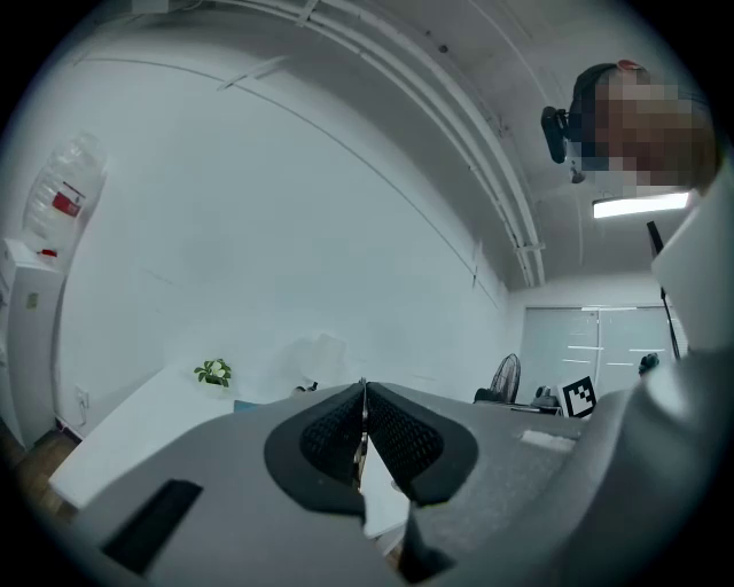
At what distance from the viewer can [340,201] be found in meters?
0.901

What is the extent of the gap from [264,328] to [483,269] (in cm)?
231.0

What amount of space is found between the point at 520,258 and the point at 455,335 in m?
1.628

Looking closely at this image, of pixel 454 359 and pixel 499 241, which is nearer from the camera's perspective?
pixel 454 359

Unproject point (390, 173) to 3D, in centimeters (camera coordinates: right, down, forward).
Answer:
(17.2, -90.1, 114.4)

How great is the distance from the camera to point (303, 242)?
0.780m

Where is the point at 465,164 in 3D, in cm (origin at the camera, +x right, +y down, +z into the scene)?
(91.8, -121.6, 128.0)

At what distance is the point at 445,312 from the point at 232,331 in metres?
1.435

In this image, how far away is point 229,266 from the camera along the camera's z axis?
0.600 m

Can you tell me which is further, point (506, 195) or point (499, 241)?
point (499, 241)

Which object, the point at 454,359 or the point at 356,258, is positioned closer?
the point at 356,258

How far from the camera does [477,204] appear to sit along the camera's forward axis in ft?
6.710

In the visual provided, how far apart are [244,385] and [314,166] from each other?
1.149 m

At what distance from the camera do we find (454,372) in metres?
1.434

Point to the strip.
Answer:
[360, 448]

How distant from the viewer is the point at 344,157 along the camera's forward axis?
93.5 cm

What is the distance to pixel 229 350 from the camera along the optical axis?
57.5 cm

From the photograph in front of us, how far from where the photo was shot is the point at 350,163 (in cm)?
95.4
